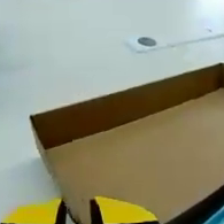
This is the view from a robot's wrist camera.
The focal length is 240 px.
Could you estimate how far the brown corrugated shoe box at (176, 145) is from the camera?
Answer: 22.8 centimeters
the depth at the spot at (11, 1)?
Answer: 67.0 centimeters
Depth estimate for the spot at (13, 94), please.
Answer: 34.8 centimeters
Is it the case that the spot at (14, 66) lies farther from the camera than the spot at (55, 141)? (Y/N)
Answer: Y
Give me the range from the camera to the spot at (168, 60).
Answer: 45.0 centimeters
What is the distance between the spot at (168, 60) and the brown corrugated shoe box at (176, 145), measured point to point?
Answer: 26.1 centimeters
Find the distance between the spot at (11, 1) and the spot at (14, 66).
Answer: 40.4 centimeters
